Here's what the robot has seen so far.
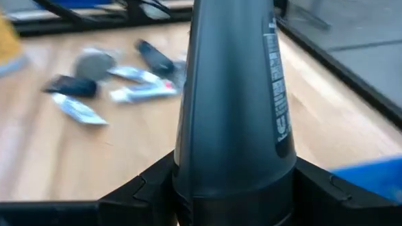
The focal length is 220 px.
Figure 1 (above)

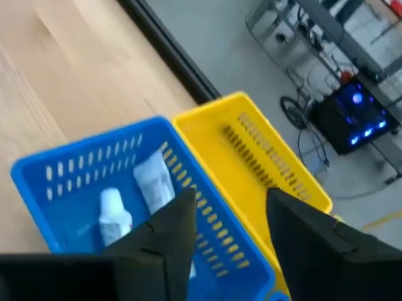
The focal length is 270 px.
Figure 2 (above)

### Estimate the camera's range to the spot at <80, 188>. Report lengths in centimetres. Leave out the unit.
20.7

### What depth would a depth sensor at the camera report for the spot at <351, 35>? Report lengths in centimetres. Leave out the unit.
224.0

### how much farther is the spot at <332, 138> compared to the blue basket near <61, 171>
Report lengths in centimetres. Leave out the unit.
197.2

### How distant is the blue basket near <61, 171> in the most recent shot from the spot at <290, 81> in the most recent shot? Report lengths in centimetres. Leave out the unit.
245.2

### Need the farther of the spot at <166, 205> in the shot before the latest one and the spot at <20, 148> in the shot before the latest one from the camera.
spot at <20, 148> in the shot before the latest one

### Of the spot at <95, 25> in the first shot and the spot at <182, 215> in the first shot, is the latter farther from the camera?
No

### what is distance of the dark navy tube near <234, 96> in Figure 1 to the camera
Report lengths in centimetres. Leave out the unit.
6.6

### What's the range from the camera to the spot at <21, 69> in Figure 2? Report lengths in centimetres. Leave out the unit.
24.1

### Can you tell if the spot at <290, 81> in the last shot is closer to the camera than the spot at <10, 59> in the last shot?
No

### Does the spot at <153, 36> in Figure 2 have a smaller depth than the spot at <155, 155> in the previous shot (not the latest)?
No

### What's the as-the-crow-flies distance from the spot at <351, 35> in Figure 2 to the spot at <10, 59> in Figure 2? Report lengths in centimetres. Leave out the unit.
261.9

